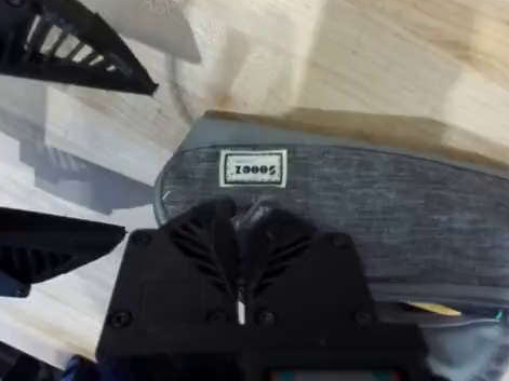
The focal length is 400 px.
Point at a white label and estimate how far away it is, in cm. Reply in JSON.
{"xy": [250, 168], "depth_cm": 21.9}
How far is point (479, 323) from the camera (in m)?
0.235
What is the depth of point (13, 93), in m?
0.268
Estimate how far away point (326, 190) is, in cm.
21.2
